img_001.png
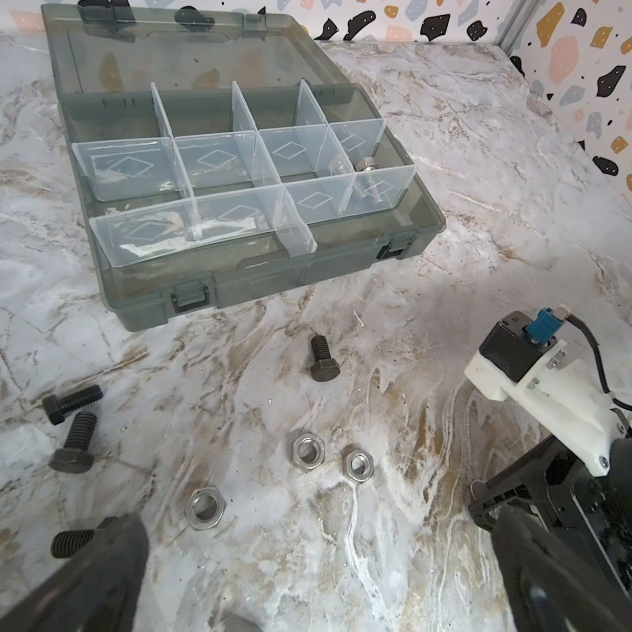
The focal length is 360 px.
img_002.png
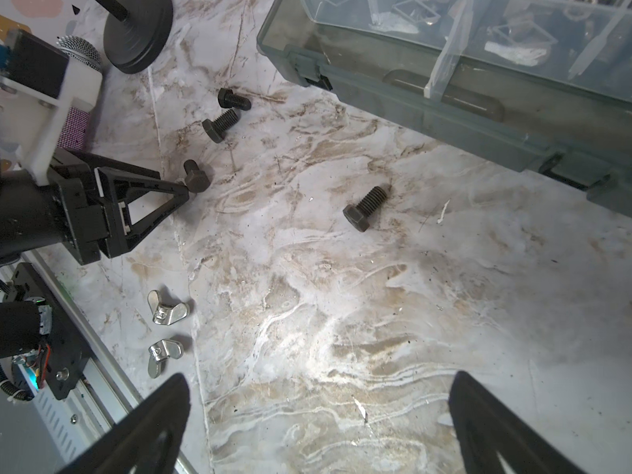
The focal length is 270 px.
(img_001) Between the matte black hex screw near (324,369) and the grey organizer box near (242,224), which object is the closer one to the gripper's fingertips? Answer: the matte black hex screw
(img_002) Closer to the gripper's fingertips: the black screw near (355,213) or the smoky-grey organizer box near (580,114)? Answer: the black screw
